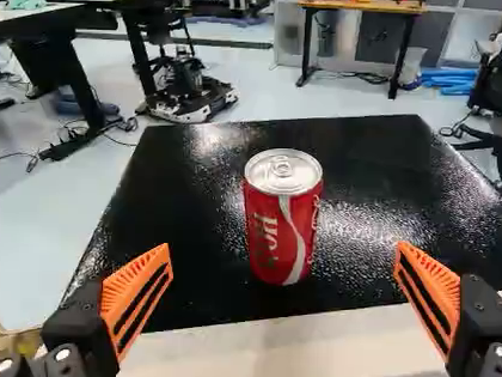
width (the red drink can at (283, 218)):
2.1 inches.
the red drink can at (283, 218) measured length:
4.5 inches.
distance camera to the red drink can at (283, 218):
7.7 inches.
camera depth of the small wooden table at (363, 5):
86.8 inches.
